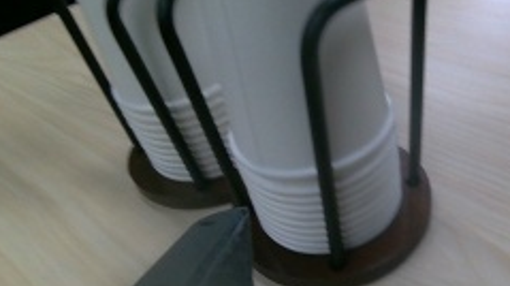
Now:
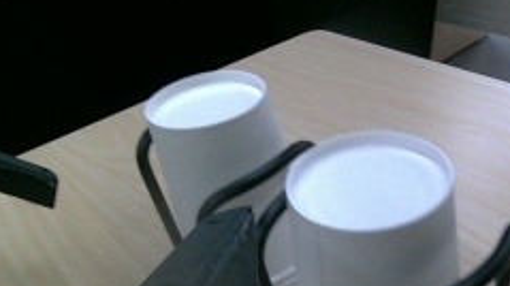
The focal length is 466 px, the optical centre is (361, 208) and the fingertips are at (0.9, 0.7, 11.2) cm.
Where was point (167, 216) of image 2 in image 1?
[96, 68]
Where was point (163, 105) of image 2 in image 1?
out of view
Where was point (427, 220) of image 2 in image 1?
out of view
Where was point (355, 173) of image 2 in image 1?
out of view
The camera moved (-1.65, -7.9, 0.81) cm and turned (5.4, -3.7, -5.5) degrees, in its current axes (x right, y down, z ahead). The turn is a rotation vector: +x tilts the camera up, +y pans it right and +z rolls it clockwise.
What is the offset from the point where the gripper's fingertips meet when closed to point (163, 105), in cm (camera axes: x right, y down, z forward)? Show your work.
In image 1: out of view, so can't triangulate
Depth by eye ≈ 20.7 cm
Right of the camera = (x - centre x) × depth / focal length = (163 - 361) × 20.7 / 466 = -8.8 cm
Down from the camera = (y - centre y) × depth / focal length = (105 - 208) × 20.7 / 466 = -4.6 cm
Offset = (right, down, depth) - fingertips = (-8.8, -4.6, 20.7) - (0.9, 0.7, 11.2) = (-9.7, -5.3, 9.5) cm
Between the fingers? no
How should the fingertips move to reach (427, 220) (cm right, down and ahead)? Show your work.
In image 1: out of view, so can't triangulate
Depth by eye ≈ 13.6 cm
Right of the camera = (x - centre x) × depth / focal length = (427 - 361) × 13.6 / 466 = 1.9 cm
Down from the camera = (y - centre y) × depth / focal length = (220 - 208) × 13.6 / 466 = 0.4 cm
Offset = (right, down, depth) - fingertips = (1.9, 0.4, 13.6) - (0.9, 0.7, 11.2) = (1.0, -0.3, 2.4) cm
Between the fingers? no
